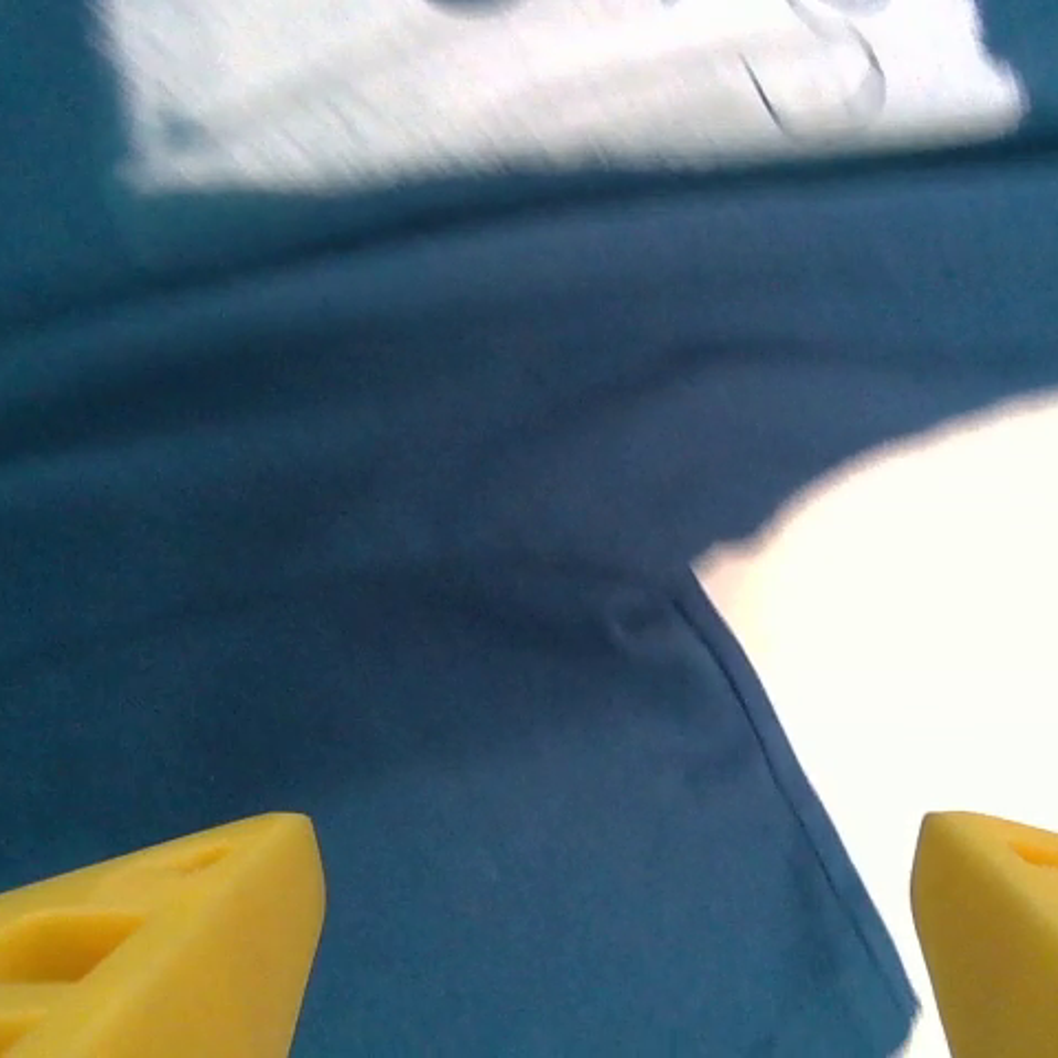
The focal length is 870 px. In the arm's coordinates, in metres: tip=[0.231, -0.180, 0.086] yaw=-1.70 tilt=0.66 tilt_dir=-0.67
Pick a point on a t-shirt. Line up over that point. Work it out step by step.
T-shirt: at (364, 342)
Where the gripper would land: (480, 767)
Offset right in the picture ≈ -0.022 m
Offset up in the picture ≈ 0.074 m
Picture right, in the arm's axes = (cos(yaw), sin(yaw)) = (cos(-1.70), sin(-1.70)) = (-0.129, -0.992)
Picture up, in the arm's axes = (-sin(yaw), cos(yaw)) = (0.992, -0.129)
Move = offset right × picture right + offset up × picture up = -0.022 × (-0.129, -0.992) + 0.074 × (0.992, -0.129) = (0.076, 0.012) m
Target = tip + move = (0.231, -0.180) + (0.076, 0.012) = (0.307, -0.168) m
Distance to move = √(0.076² + 0.012²) = 0.077 m
Already lined up (within 0.02 m)? 0.077 ≥ 0.02, so no
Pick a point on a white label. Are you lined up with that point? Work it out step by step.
White label: at (252, 93)
Where the gripper would land: (480, 767)
Offset right in the picture ≈ -0.042 m
Offset up in the picture ≈ 0.118 m
Picture right, in the arm's axes = (cos(yaw), sin(yaw)) = (cos(-1.70), sin(-1.70)) = (-0.129, -0.992)
Picture up, in the arm's axes = (-sin(yaw), cos(yaw)) = (0.992, -0.129)
Move = offset right × picture right + offset up × picture up = -0.042 × (-0.129, -0.992) + 0.118 × (0.992, -0.129) = (0.122, 0.026) m
Target = tip + move = (0.231, -0.180) + (0.122, 0.026) = (0.353, -0.154) m
Distance to move = √(0.122² + 0.026²) = 0.125 m
Lined up (within 0.02 m)? 0.125 ≥ 0.02, so no
